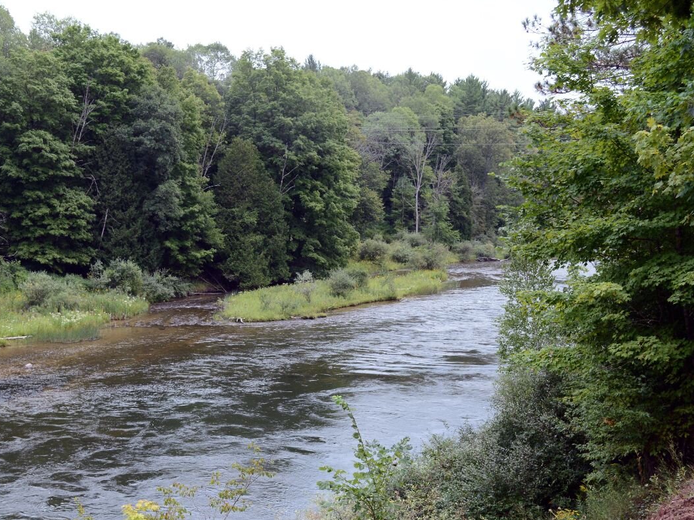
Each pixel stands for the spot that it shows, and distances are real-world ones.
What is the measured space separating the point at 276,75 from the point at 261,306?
24.5 metres

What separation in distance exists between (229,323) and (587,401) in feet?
73.0

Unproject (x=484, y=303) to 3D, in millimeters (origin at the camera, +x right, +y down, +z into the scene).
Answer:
(7077, 2254, 35013)

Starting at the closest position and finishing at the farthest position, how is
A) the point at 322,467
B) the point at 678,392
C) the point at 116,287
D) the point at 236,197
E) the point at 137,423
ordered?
the point at 322,467
the point at 678,392
the point at 137,423
the point at 116,287
the point at 236,197

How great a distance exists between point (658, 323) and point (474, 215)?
7043 centimetres

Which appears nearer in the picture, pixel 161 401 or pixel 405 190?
pixel 161 401

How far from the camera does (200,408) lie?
52.3 feet

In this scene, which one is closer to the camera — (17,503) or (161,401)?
(17,503)

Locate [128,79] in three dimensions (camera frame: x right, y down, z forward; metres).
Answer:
(-13.99, -11.56, 40.86)

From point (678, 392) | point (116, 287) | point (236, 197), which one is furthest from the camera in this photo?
point (236, 197)

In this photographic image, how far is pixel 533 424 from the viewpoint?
9.83 metres

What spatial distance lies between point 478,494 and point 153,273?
3223 centimetres

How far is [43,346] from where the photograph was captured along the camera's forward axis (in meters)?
23.4

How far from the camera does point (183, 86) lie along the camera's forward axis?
4859 centimetres

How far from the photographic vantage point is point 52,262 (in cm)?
3500

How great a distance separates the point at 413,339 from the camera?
2524 centimetres

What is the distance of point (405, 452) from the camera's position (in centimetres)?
1056

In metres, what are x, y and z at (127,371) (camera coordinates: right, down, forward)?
(-6.88, 3.50, 19.87)

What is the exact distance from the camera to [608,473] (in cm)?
854

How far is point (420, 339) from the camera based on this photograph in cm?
2519

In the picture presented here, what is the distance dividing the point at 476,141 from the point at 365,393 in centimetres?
6917

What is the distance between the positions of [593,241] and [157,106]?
1369 inches

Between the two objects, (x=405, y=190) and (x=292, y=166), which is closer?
(x=292, y=166)
